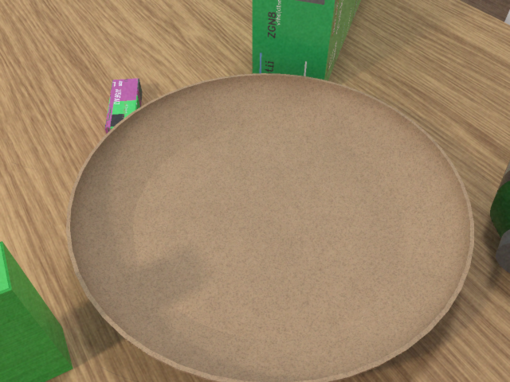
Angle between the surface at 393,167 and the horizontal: 24 degrees
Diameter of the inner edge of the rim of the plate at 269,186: 24.9 cm
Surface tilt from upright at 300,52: 0 degrees
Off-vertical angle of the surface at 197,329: 68 degrees
